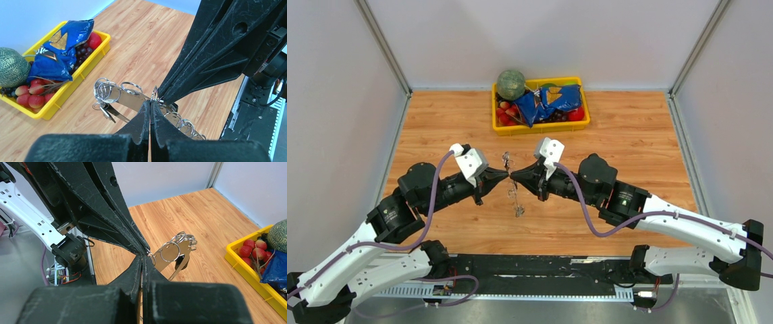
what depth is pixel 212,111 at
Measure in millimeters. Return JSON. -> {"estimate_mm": 478}
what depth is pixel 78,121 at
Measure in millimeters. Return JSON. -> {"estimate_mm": 503}
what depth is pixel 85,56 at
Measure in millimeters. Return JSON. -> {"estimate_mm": 572}
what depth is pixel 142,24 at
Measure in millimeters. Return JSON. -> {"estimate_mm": 744}
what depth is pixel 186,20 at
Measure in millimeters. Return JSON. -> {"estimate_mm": 734}
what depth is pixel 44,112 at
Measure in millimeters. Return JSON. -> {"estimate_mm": 468}
